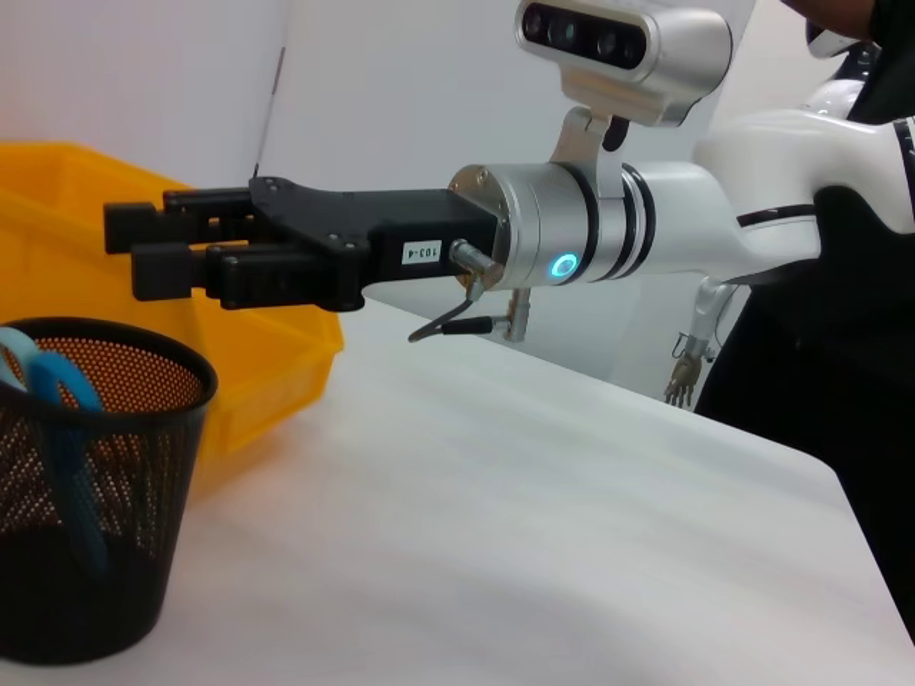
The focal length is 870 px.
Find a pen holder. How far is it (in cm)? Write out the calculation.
Location: (65, 615)
Edges: (108, 323), (108, 655)
Apparent span = 655 − 323 = 332 px
True span ≈ 12.7 cm
Distance from the camera = focal length × true span / apparent span = 870 × 12.7 / 332 = 33.3 cm
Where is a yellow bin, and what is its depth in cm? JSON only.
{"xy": [65, 272], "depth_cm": 42.3}
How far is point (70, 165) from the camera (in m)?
0.558
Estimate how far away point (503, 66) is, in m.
0.803
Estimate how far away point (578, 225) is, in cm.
36.8
